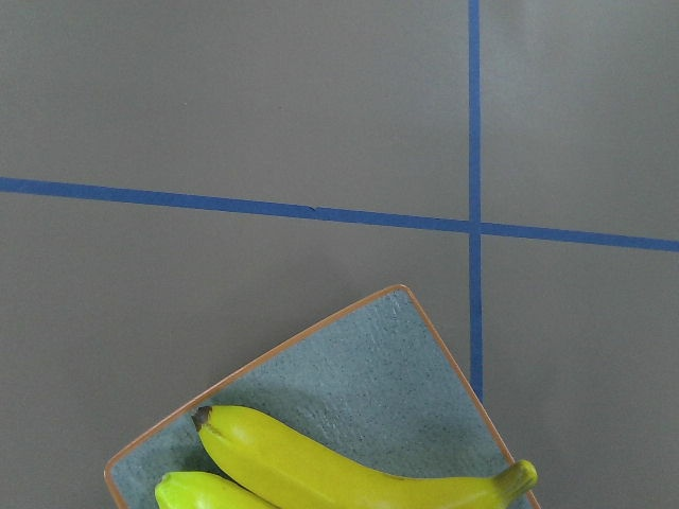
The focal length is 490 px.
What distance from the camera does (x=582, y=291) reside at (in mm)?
418

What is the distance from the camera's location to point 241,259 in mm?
365

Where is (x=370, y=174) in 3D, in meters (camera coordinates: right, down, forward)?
(0.025, -0.066, 0.396)

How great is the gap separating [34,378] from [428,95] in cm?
36.4

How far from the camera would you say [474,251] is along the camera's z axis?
40.4 cm

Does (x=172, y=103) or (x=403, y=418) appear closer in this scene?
(x=403, y=418)

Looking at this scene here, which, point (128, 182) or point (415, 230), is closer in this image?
point (128, 182)

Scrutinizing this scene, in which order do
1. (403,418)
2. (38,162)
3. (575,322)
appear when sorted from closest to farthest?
(403,418) → (38,162) → (575,322)

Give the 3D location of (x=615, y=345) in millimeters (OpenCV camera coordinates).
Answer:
(234, 75, 416)

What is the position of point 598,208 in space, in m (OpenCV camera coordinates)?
(0.228, -0.042, 0.433)

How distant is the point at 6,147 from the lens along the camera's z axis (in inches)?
13.57

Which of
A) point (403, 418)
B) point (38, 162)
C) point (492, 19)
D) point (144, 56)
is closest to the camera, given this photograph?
point (403, 418)

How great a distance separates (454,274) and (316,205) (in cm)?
12.4

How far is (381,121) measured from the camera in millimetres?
405

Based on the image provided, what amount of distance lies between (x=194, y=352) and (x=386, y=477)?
15.5 centimetres

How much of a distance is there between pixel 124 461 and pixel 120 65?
27.9 centimetres

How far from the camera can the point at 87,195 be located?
1.149ft

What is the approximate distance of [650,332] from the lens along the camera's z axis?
1.394 feet

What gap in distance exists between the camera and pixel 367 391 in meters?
0.324

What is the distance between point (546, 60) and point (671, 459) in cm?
36.1

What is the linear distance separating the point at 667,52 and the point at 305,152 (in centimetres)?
37.7

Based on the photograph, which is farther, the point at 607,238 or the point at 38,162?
the point at 607,238

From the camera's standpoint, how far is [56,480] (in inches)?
12.59
